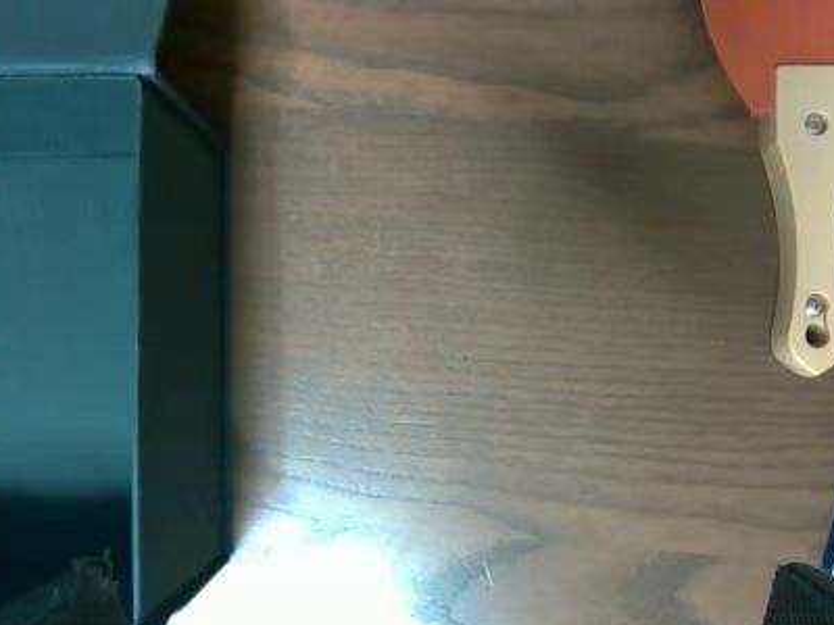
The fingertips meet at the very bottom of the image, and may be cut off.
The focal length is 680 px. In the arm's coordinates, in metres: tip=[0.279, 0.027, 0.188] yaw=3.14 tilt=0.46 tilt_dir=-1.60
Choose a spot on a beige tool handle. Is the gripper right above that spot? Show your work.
Beige tool handle: pixel (807, 126)
Going straight down, the gripper lands at: (435, 464)
Gap right in the picture ≈ 0.154 m
Gap up in the picture ≈ 0.141 m
Picture right, in the arm's axes = (cos(yaw), sin(yaw)) = (cos(3.14), sin(3.14)) = (-1.000, 0.002)
Picture up, in the arm's axes = (-sin(yaw), cos(yaw)) = (-0.002, -1.000)
Move = gap right × picture right + gap up × picture up = 0.154 × (-1.000, 0.002) + 0.141 × (-0.002, -1.000) = (-0.154, -0.141) m
New position = tip + move = (0.279, 0.027) + (-0.154, -0.141) = (0.125, -0.114) m
Distance to move = √((-0.154)² + (-0.141)²) = 0.209 m
Lined up (within 0.02 m)? 0.209 ≥ 0.02, so no
